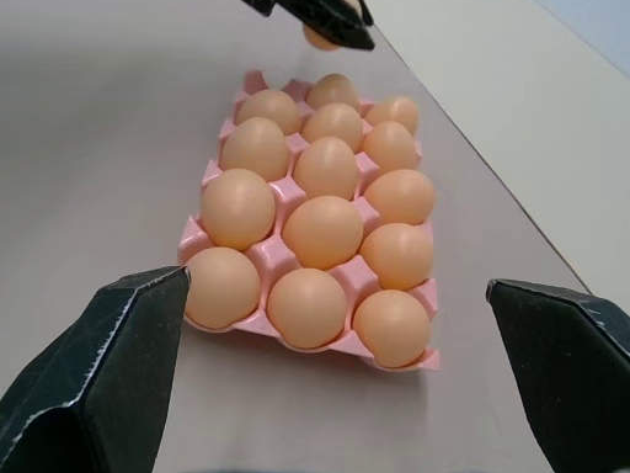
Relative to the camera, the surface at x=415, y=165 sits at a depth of 13.0 inches.
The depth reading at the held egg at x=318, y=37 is 14.0 inches.
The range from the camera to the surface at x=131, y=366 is 2.7 inches.
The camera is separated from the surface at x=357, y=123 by 12.6 inches.
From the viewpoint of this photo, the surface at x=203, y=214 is 9.6 inches away.
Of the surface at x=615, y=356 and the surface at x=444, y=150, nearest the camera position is the surface at x=615, y=356.
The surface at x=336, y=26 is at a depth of 13.3 inches.
